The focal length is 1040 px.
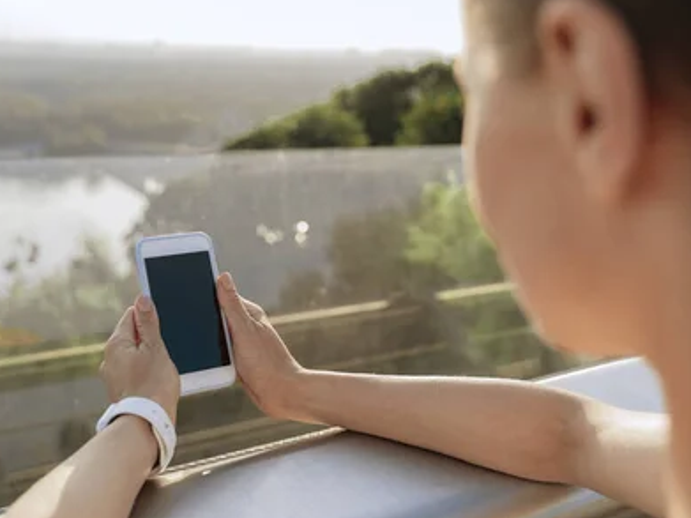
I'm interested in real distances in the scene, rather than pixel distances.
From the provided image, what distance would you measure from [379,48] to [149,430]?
23.2 inches

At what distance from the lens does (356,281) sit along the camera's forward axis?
4.19 feet

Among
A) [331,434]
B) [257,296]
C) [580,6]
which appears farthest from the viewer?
[257,296]

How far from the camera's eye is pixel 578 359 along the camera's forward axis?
4.68 feet

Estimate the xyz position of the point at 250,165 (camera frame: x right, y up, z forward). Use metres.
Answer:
(-0.11, 0.11, 1.18)

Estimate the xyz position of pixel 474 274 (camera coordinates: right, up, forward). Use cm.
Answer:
(17, -2, 139)

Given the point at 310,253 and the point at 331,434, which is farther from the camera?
the point at 310,253

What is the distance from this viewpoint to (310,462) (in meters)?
0.93

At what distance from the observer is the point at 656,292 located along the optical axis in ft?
1.55

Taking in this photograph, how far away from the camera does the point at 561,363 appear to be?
55.9 inches

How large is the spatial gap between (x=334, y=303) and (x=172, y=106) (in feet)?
1.01

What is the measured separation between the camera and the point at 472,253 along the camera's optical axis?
54.3 inches

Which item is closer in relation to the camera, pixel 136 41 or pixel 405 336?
pixel 136 41

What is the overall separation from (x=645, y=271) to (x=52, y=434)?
0.77 metres

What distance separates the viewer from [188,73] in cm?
114

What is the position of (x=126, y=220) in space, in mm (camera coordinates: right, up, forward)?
(-229, 41, 1086)

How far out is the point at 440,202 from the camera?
1332 millimetres

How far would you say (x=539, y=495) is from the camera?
90 cm

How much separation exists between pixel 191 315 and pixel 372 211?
35 cm

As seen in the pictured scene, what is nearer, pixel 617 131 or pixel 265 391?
pixel 617 131

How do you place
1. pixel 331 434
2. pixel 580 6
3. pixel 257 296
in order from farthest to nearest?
1. pixel 257 296
2. pixel 331 434
3. pixel 580 6

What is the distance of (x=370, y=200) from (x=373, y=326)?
156 millimetres

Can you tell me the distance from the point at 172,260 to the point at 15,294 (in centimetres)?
17
